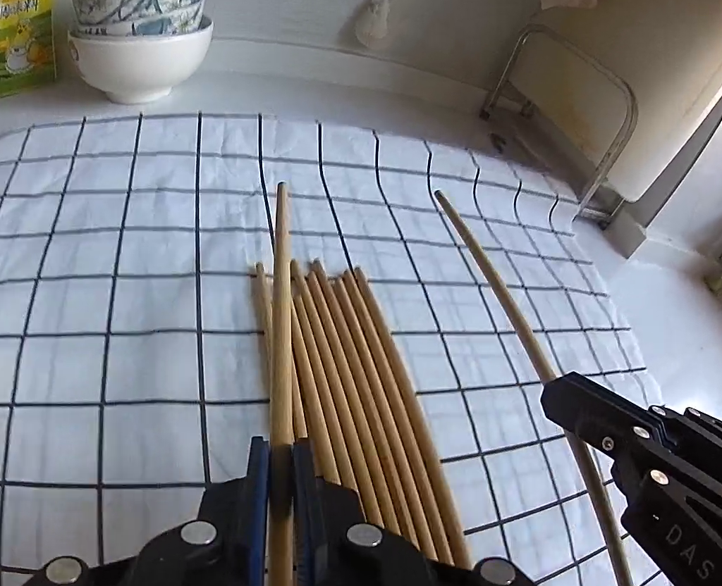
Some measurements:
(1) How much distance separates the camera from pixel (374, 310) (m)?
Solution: 0.247 m
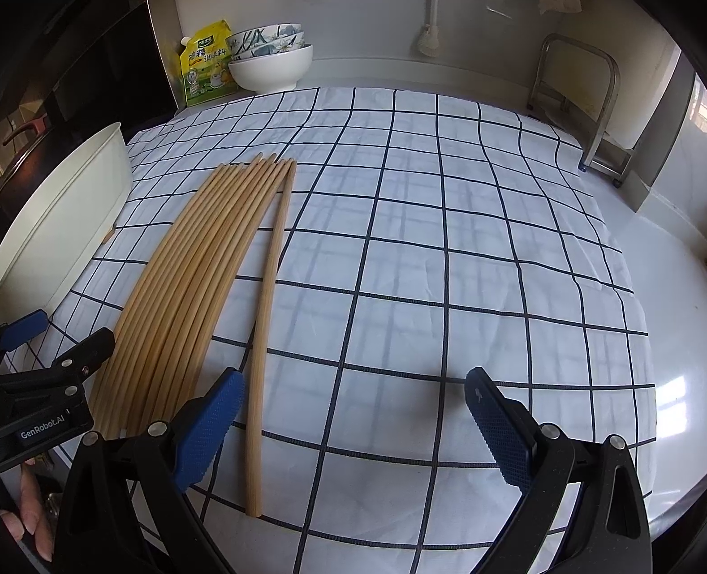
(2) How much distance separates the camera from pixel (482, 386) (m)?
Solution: 0.088 m
